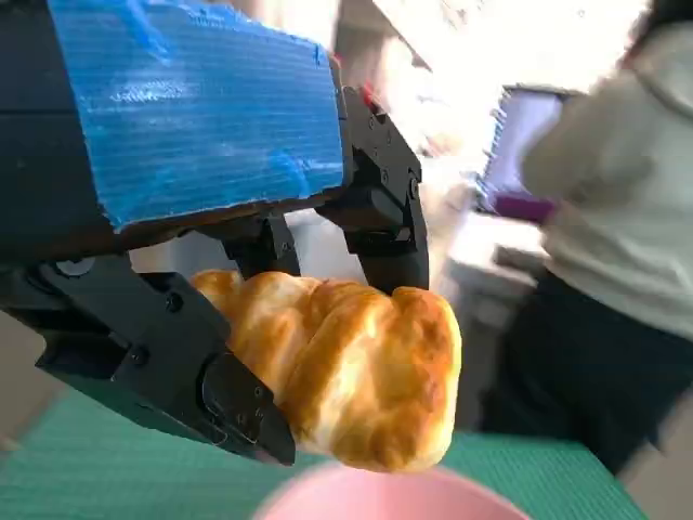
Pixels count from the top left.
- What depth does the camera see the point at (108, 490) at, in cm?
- ~32.3 centimetres
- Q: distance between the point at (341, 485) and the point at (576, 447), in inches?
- ~14.5 inches
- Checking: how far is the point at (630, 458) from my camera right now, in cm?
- ~65.8 centimetres
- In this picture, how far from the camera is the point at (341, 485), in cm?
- ~26.0 centimetres
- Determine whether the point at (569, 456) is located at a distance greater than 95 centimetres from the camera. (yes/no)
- no
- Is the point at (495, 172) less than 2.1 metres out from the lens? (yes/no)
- yes
